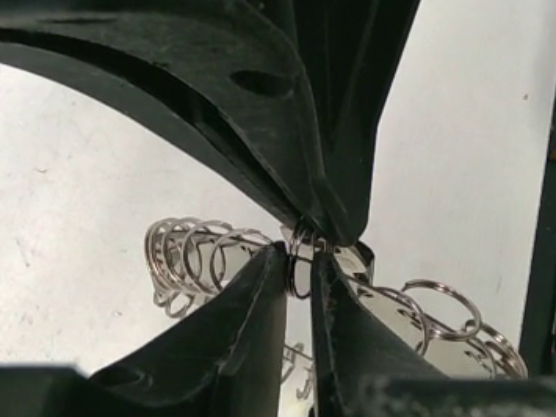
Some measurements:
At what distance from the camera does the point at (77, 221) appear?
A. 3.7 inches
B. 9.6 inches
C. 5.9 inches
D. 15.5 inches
D
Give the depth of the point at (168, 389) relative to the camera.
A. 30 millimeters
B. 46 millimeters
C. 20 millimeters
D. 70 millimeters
D
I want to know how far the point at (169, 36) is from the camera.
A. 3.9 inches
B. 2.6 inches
B
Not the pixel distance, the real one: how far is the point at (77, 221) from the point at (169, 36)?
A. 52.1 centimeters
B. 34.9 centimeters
B
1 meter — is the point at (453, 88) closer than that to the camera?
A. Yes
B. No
A
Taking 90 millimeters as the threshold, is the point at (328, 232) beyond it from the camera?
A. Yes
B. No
A
